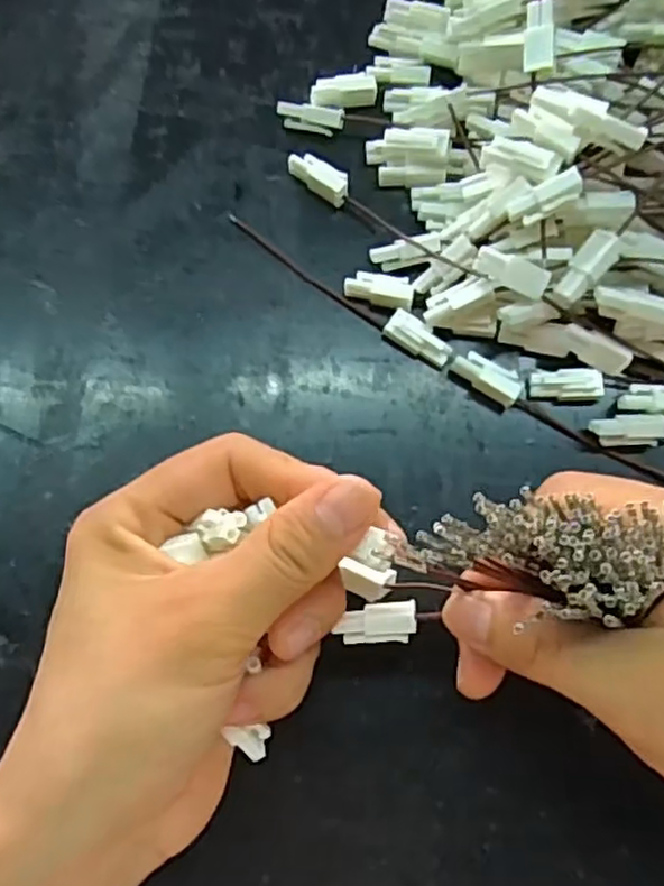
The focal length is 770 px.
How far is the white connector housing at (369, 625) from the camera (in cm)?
22.3
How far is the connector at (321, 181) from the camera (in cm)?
29.2
